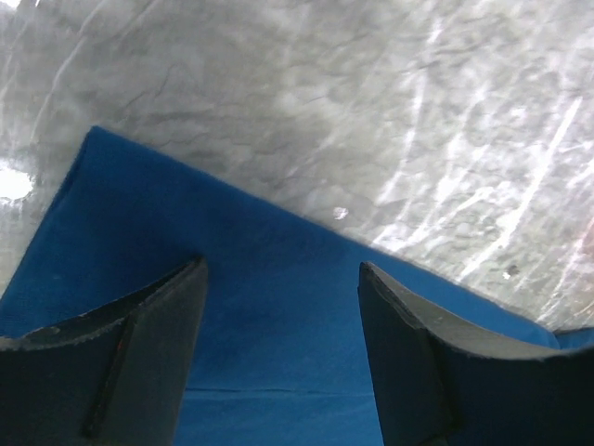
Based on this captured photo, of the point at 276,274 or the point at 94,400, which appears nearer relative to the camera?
the point at 94,400

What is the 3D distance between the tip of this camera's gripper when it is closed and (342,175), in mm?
52

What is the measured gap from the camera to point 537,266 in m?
0.29

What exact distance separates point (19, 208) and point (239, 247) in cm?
7.7

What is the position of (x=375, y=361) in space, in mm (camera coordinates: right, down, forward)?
(26, 45, 119)

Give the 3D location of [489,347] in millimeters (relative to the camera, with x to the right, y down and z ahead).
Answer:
(36, 22, 66)

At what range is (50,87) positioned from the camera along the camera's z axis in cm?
10.6

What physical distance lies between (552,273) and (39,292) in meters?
0.36

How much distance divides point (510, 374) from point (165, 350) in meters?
0.09

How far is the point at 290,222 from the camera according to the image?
6.38 inches

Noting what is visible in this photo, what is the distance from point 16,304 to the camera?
0.12 metres

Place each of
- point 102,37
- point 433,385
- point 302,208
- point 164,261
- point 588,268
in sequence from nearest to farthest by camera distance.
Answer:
point 433,385, point 102,37, point 164,261, point 302,208, point 588,268

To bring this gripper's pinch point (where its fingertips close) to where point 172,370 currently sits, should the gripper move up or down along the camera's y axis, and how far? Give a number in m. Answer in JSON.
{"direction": "down", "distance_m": 0.027}

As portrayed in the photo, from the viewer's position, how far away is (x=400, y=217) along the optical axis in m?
0.20

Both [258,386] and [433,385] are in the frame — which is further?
[258,386]

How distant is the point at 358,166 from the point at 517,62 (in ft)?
0.34

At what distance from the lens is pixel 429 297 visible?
23.6 centimetres

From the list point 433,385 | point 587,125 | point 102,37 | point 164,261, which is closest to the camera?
point 433,385

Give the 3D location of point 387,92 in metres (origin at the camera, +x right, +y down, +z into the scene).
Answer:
(0.040, -0.058, 0.157)

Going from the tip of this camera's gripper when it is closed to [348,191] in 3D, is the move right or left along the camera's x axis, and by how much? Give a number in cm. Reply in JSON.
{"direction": "right", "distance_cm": 3.1}

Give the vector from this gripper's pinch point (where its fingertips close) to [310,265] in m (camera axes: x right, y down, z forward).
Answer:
(0.013, 0.002, 0.028)

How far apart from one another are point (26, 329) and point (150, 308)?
7.0 centimetres

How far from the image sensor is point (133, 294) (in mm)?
104

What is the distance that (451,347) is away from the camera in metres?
0.06

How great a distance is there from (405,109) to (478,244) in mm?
122

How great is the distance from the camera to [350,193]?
173mm

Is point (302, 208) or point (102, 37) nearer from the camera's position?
point (102, 37)
